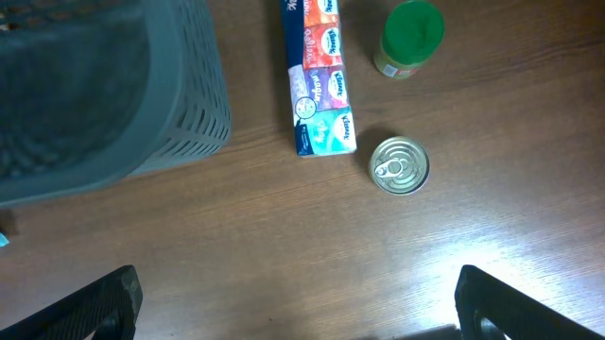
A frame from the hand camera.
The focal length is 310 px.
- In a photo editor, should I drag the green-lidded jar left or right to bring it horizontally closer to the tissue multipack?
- Left.
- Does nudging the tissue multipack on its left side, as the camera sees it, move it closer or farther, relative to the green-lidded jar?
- Closer.
